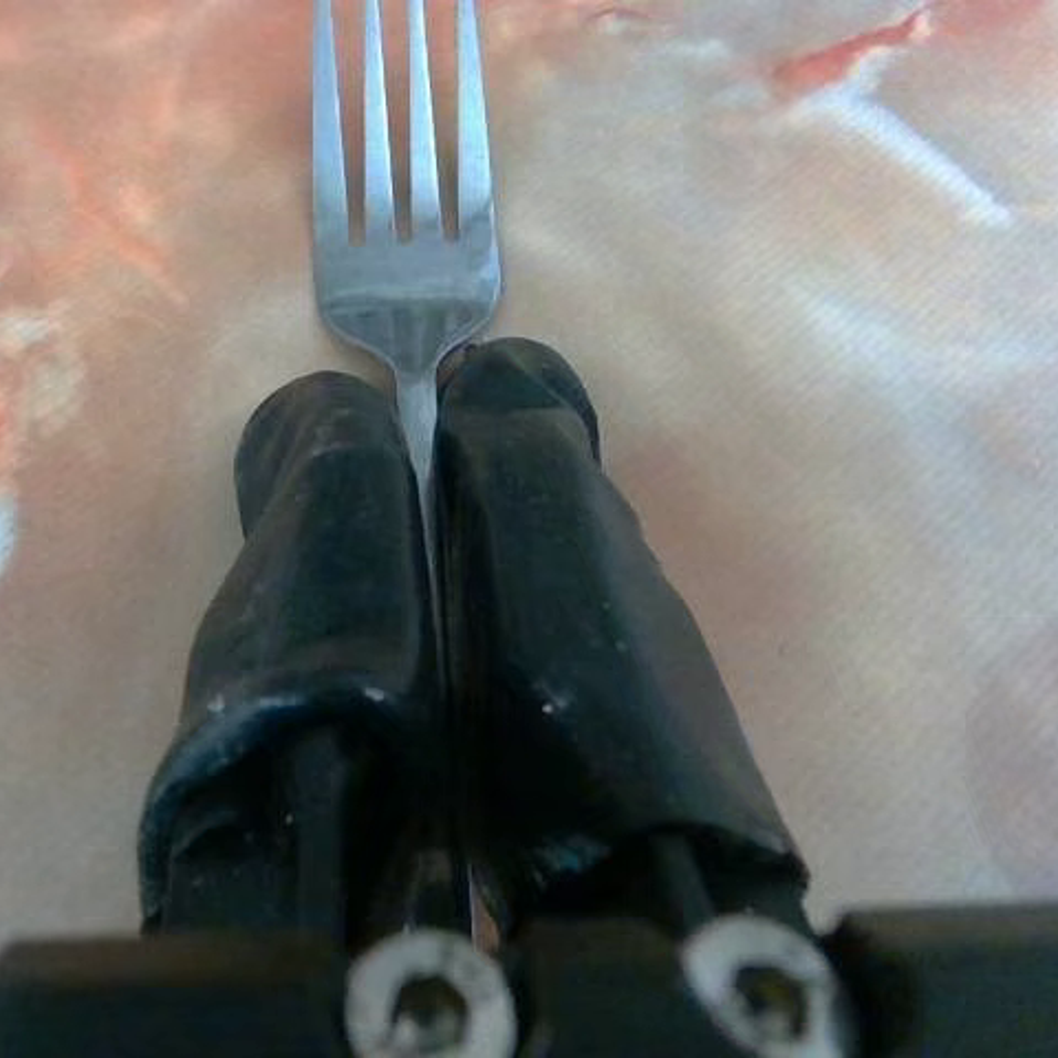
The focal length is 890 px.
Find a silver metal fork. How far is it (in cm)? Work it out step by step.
Location: (404, 298)
Opposite edges: (316, 292), (499, 292)
Size in the image = 499 - 316 = 183 px
Physical size: about 2.4 cm
Depth = focal length * physical size / size in the image = 890 * 2.4 / 183 = 11.7 cm
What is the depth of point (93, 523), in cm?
10.1
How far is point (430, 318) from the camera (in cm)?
11.5
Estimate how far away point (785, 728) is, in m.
0.087
